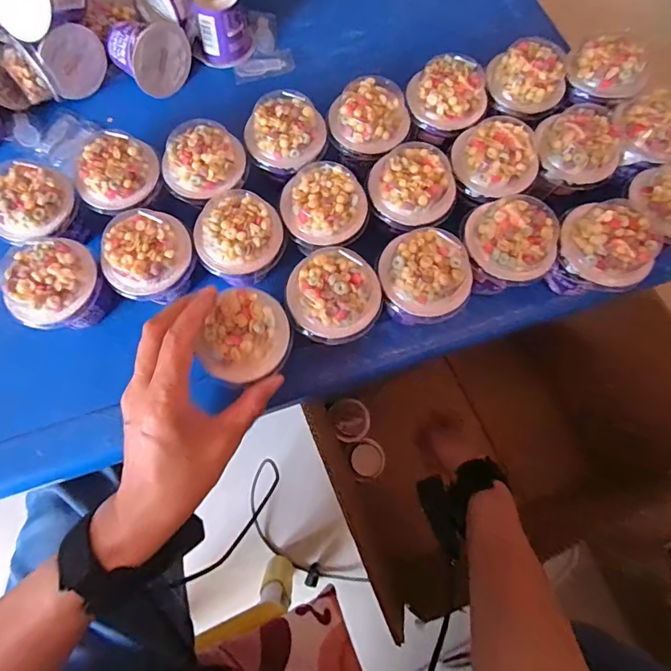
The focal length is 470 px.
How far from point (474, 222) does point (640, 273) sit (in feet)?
0.41

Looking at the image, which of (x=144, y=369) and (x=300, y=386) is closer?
(x=144, y=369)

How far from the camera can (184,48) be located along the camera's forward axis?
0.44 m

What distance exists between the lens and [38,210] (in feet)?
1.12

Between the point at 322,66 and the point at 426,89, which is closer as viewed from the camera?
the point at 426,89

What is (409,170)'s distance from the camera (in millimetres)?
361

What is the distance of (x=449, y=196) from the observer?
1.223 feet

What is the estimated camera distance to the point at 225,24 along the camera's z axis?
43.4 cm

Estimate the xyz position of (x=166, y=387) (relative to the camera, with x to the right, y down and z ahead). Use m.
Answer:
(-0.102, 0.030, 0.280)

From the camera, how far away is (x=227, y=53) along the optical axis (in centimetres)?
46.3

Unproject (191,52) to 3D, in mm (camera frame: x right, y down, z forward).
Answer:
(-150, -295, 449)

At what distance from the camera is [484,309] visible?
1.354 feet

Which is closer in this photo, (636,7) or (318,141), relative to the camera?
(318,141)

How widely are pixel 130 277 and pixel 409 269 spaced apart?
0.675 feet

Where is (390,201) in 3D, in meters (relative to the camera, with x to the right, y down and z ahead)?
(0.043, -0.107, 0.367)

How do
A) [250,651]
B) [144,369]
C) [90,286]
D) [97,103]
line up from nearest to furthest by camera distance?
[144,369] → [90,286] → [97,103] → [250,651]

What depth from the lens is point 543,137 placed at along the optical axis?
394 millimetres

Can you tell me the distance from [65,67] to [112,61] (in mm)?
46

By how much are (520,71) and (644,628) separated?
680 millimetres

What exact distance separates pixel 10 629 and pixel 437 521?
0.39 m

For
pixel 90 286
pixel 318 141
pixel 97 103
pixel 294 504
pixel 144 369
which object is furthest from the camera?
pixel 294 504

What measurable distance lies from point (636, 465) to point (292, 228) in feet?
2.00

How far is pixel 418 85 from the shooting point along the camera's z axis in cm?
39.1
